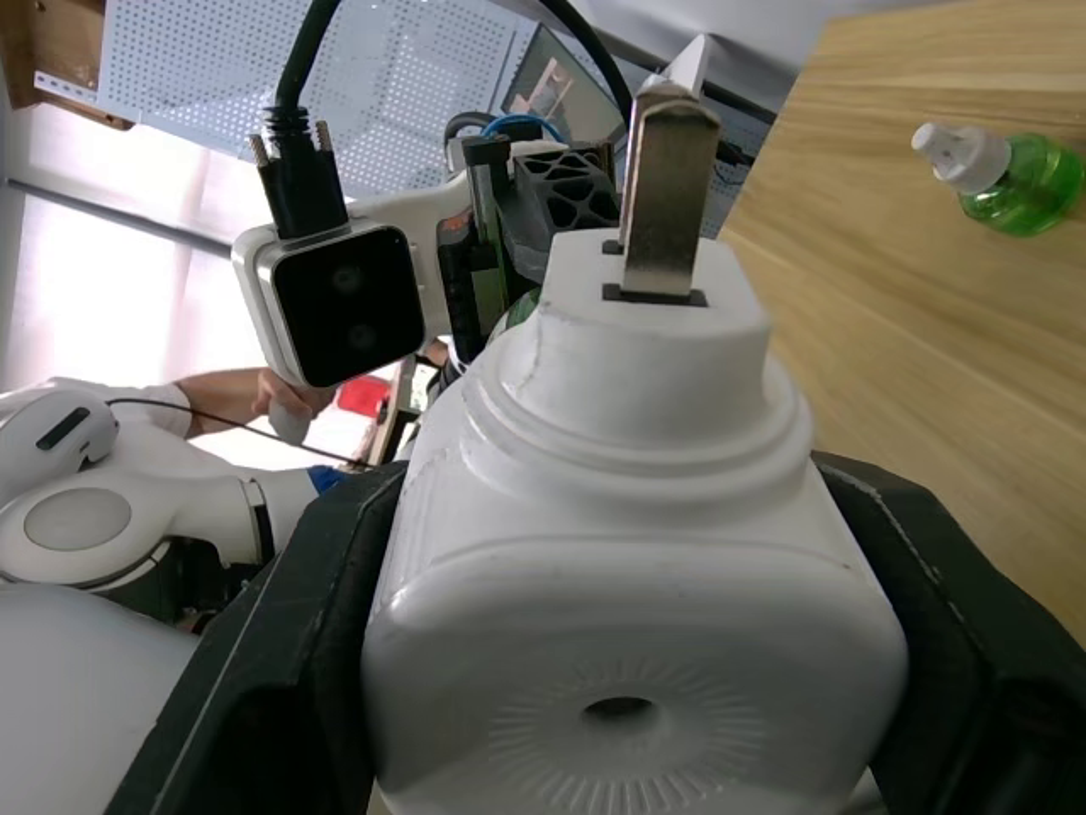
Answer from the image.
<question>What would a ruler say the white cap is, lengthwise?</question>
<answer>0.046 m</answer>
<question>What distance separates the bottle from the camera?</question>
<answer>0.324 m</answer>
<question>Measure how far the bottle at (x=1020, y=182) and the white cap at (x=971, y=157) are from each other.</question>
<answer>0.031 m</answer>
